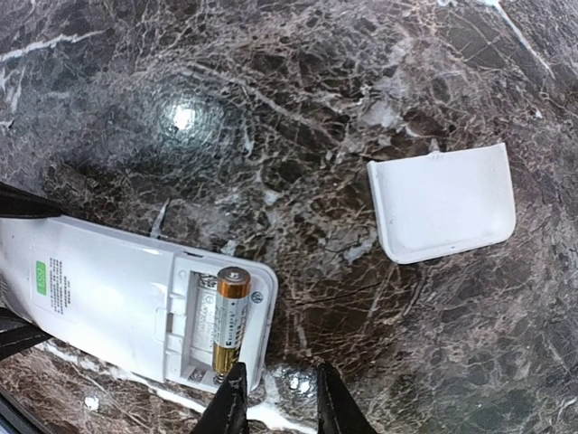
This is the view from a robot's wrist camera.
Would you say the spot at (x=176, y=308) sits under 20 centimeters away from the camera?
yes

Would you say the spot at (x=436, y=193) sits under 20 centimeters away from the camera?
yes

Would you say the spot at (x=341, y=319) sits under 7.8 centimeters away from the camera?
no

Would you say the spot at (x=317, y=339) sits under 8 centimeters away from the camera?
no

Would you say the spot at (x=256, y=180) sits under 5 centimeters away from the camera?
no

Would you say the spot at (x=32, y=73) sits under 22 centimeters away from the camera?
yes

